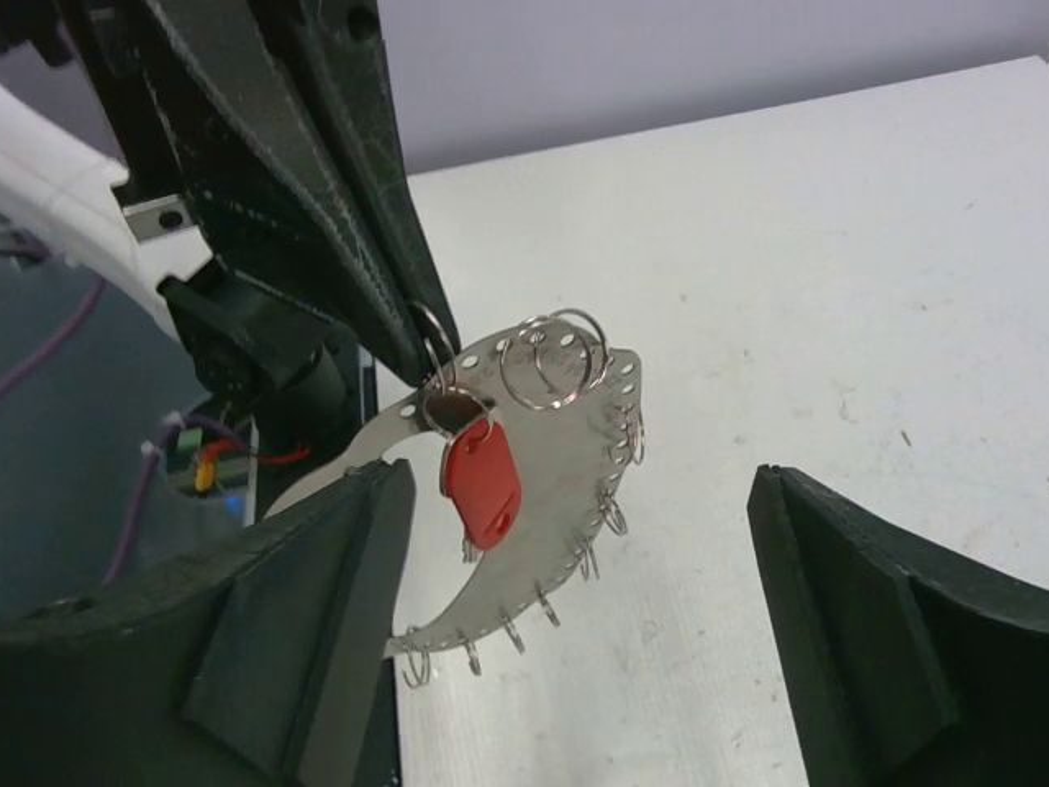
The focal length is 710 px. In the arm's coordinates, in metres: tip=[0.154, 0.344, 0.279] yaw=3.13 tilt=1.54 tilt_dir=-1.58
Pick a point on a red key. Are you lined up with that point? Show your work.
Red key: at (481, 482)
Where the gripper would land, going straight down: (623, 757)
Error right in the picture: about -0.027 m
Error up in the picture: about 0.016 m
Picture right, in the arm's axes = (cos(yaw), sin(yaw)) = (cos(3.13), sin(3.13)) = (-1.000, 0.012)
Picture up, in the arm's axes = (-sin(yaw), cos(yaw)) = (-0.012, -1.000)
Move = error right * picture right + error up * picture up = -0.027 * (-1.000, 0.012) + 0.016 * (-0.012, -1.000) = (0.027, -0.016) m
Goal = tip + move = (0.154, 0.344) + (0.027, -0.016) = (0.181, 0.328) m
Distance to move = sqrt(0.027^2 + (-0.016)^2) = 0.031 m
Lined up (within 0.02 m)? 0.031 >= 0.02, so no
